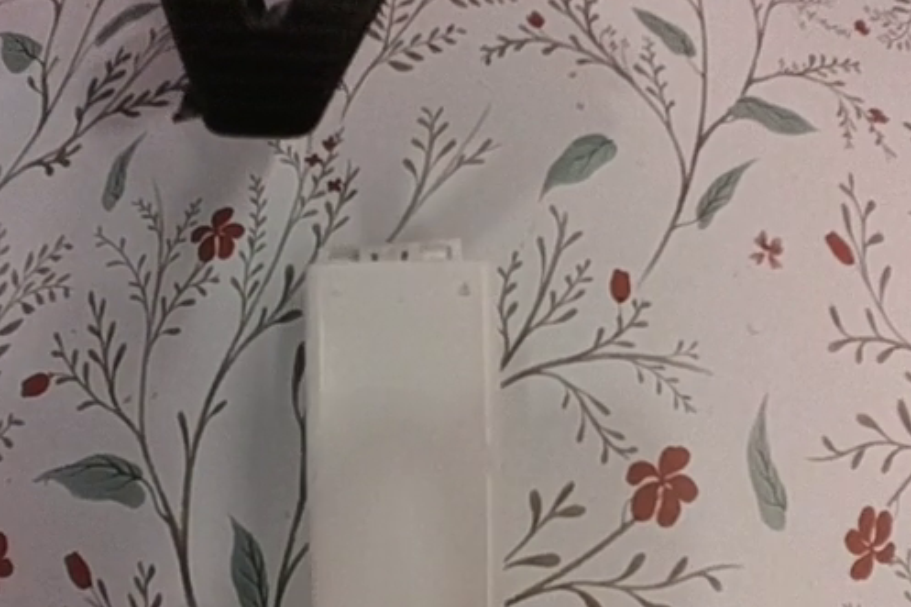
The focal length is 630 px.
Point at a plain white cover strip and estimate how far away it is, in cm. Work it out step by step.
Location: (400, 332)
Endpoints: (312, 547), (489, 544)
Apparent size = √((489 - 312)² + (547 - 544)²) = 177 px
Actual size ≈ 2.6 cm
Distance = focal length · actual size / apparent size = 630 · 2.6 / 177 = 9.3 cm
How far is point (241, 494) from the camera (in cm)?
13.6
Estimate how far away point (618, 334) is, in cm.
14.0
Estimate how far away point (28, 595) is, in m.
0.132
